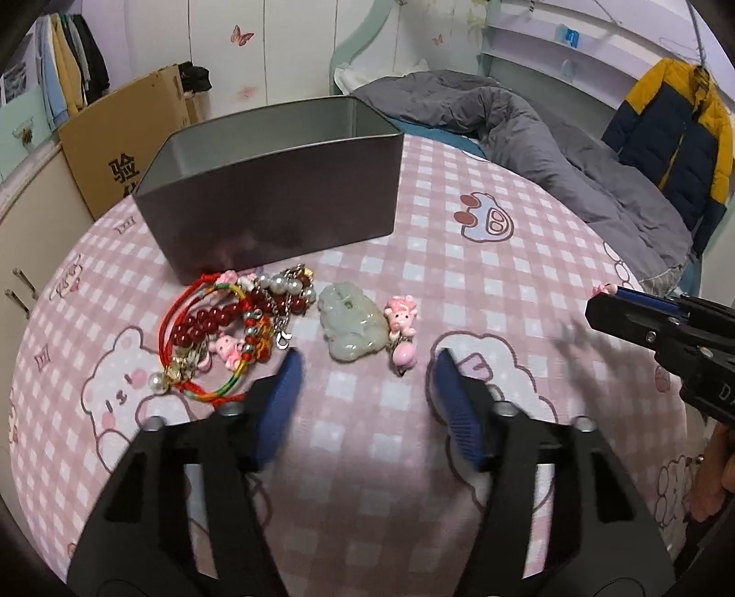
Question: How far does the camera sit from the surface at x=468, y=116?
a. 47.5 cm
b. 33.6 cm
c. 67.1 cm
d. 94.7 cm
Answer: d

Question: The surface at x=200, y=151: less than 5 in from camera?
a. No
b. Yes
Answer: a

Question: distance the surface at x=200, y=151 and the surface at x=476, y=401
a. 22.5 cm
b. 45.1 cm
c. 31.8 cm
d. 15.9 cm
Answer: a

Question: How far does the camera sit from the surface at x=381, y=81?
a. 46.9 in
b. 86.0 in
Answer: a

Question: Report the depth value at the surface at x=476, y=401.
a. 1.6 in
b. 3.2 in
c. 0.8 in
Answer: b

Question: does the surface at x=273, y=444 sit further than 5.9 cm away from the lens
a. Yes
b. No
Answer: a

